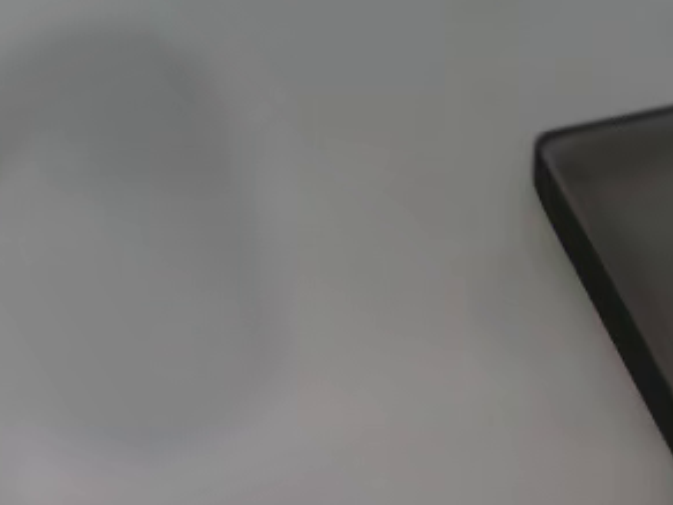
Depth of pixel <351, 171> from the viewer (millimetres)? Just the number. 413
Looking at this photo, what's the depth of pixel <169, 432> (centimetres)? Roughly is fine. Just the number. 35
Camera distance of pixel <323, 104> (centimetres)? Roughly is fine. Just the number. 43
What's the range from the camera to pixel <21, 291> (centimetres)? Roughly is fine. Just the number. 39
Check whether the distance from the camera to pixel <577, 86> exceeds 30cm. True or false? True.
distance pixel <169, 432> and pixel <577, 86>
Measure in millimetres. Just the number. 172
